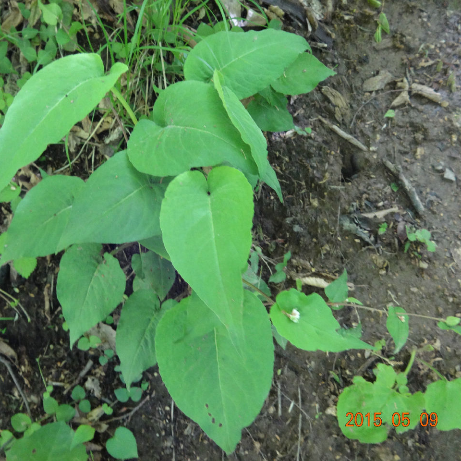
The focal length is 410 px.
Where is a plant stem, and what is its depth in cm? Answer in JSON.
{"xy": [124, 103], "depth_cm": 31.9}
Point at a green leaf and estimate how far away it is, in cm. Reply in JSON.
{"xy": [47, 114], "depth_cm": 26.5}
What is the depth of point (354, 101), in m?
0.451
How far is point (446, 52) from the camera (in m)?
0.452
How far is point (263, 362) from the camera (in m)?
0.297
